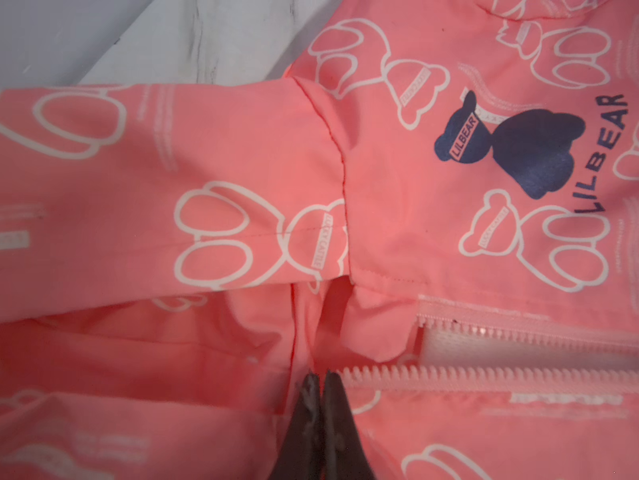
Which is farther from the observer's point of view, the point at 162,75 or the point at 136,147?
the point at 162,75

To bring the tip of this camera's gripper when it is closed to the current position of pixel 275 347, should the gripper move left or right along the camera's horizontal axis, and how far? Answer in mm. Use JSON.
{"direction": "left", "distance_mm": 20}

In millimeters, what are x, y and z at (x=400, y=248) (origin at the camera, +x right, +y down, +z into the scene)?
(34, 3, 111)

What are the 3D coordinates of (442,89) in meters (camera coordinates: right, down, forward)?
(0.065, -0.074, 0.138)

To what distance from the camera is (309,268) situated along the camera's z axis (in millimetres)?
106

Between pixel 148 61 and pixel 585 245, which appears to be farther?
pixel 148 61

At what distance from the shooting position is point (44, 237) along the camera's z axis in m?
0.095

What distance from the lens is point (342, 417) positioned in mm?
72

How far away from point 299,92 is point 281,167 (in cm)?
3.7

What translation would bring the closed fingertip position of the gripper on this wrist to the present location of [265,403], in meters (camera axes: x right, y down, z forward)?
(-0.023, 0.008, 0.006)

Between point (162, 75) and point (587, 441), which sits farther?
point (162, 75)

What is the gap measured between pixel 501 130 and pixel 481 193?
0.144 ft

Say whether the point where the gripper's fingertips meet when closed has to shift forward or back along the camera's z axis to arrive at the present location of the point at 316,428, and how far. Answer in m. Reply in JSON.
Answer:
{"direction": "back", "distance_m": 0.023}

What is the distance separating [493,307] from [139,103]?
15.5cm

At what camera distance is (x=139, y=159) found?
0.101 metres

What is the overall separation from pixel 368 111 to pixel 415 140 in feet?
0.090

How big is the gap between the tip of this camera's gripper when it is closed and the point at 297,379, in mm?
14

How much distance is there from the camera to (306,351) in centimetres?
10.6

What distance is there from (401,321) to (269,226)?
0.063m

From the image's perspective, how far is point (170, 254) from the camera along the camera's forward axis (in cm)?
9.9

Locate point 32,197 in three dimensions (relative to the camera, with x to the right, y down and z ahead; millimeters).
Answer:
(-98, -14, 94)

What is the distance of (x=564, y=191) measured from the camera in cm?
12.5

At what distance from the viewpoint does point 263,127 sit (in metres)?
0.108

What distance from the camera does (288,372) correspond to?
0.105 metres

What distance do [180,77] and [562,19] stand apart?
0.242 metres
